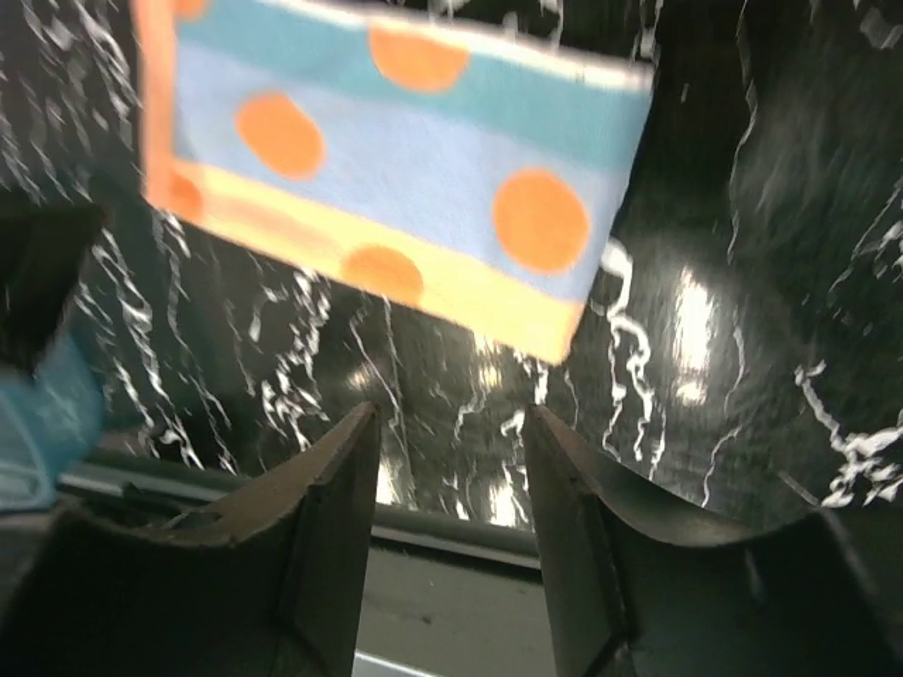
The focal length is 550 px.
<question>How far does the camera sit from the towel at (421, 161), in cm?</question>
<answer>25.4</answer>
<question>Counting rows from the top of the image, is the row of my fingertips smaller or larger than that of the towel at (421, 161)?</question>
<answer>larger</answer>
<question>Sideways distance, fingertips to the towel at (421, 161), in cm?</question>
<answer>1.4 left</answer>
